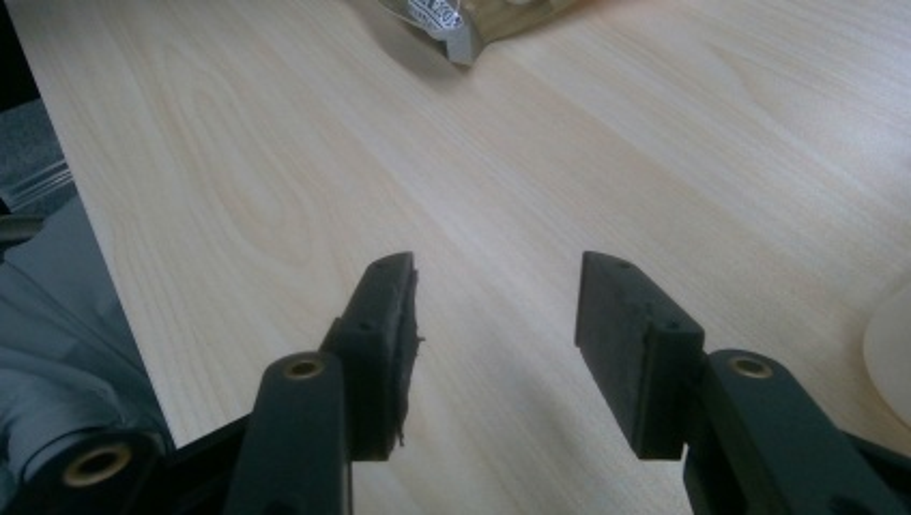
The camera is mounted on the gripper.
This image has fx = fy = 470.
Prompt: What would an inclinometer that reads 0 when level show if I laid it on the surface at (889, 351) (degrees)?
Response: 53

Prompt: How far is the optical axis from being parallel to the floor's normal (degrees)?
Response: 30

